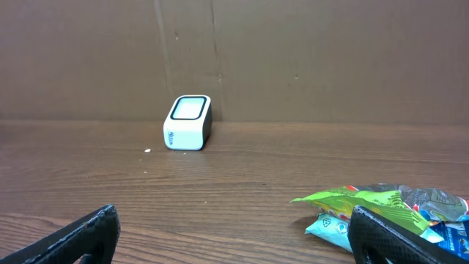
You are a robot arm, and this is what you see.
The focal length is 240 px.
[INFO] TCP to the blue wrapper at pixel (453,230) along tool axis (m): 0.106
[INFO] the green snack bag at pixel (335,200) distance along gripper axis (m): 0.138
[INFO] claw alignment to the blue wrapper at pixel (453,230) (m; count left and down as positive): [-0.223, +0.120]
[INFO] the green snack bag at pixel (335,200) lateral offset (m; count left as positive): -0.115
